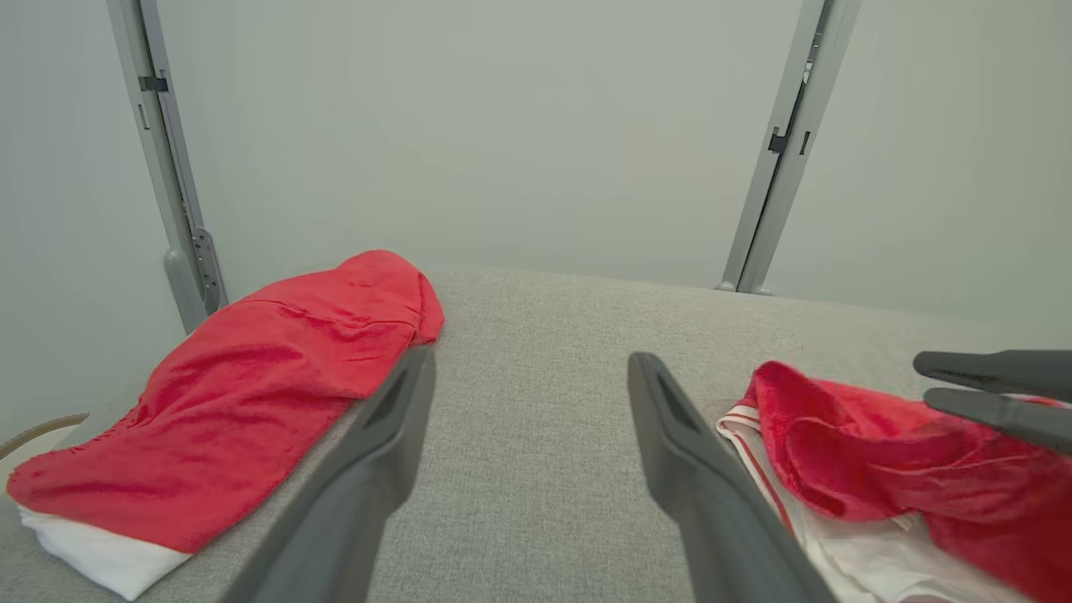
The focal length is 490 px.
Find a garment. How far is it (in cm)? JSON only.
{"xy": [129, 499], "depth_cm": 21.8}
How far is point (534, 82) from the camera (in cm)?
74.0
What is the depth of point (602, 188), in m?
0.812
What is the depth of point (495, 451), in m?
0.277
